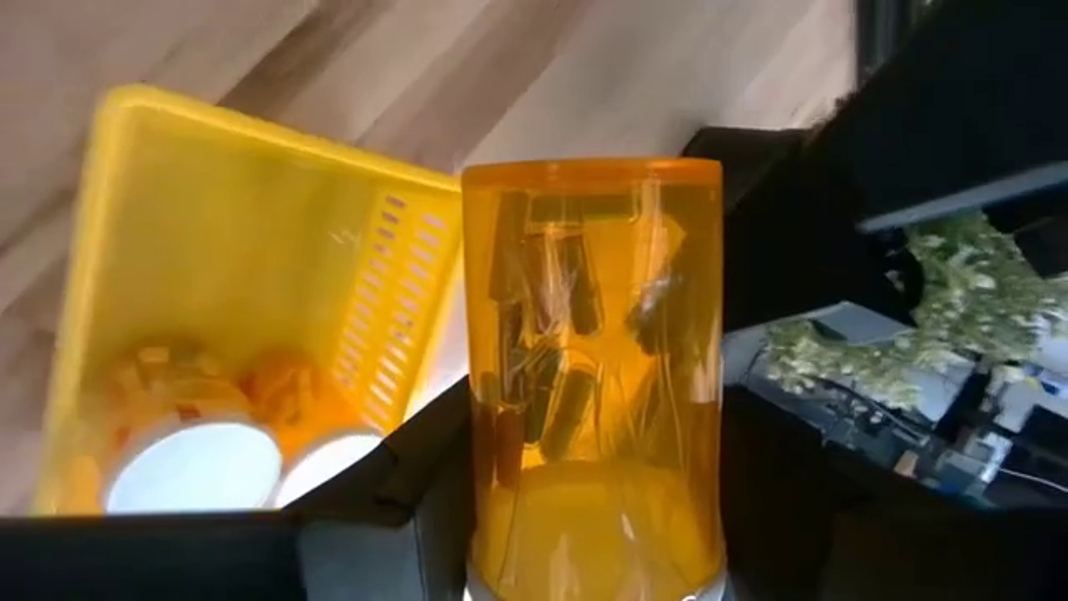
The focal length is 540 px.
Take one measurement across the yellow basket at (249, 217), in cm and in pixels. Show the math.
Actual size: about 11.1 cm
Edges: (69, 294), (431, 352)
Apparent size = sqrt((431 - 69)^2 + (352 - 294)^2) = 367 px
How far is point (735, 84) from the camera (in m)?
0.372
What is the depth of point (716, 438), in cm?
7.9
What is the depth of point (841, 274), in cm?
13.2
